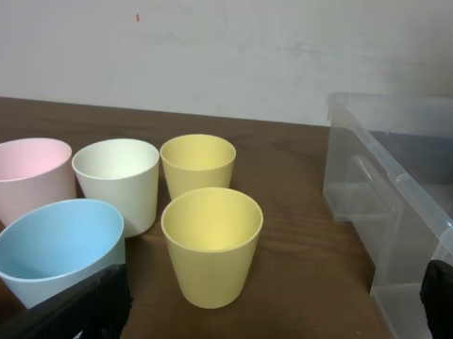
<question>Measured from the gripper's fingertips, which is farther: the yellow cup at (212,217) or the pale white cup at (115,164)?</question>
<answer>pale white cup</answer>
<question>Camera-relative depth: does the yellow cup at (212,217) move closer or farther to get to the container at (403,140)?</question>
<answer>farther</answer>
<question>To get to the container at (403,140) in this view, which way must the yellow cup at (212,217) slide, left or right?</question>
<answer>right</answer>
<question>For moving the container at (403,140) to the yellow cup at (212,217), state the direction in the image: up or down.</question>
<answer>down</answer>
